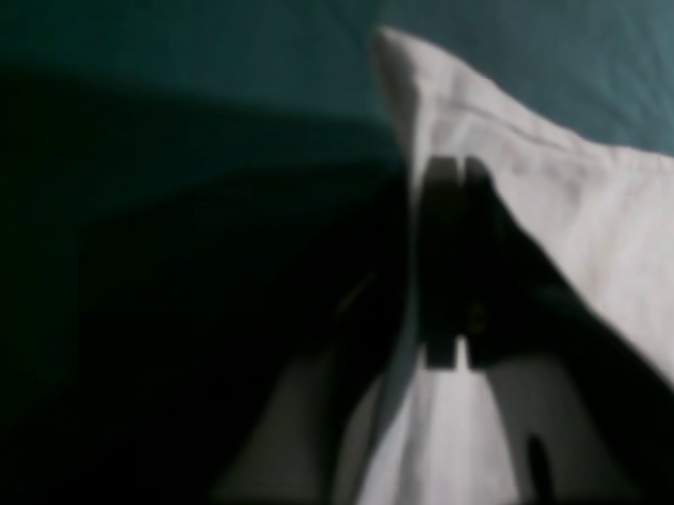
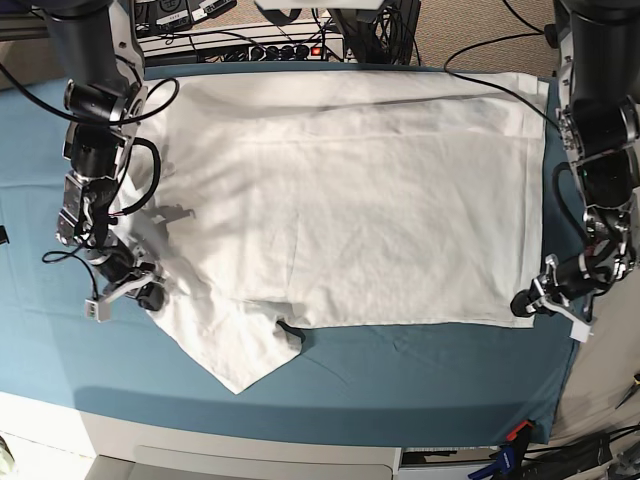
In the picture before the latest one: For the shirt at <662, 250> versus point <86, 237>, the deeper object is the shirt at <662, 250>.
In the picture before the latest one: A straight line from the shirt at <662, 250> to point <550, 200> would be 0.092 m long.
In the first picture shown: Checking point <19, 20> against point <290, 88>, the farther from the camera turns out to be point <290, 88>.
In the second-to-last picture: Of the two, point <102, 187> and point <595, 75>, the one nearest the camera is point <102, 187>.
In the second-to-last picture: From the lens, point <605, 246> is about 0.192 m away.
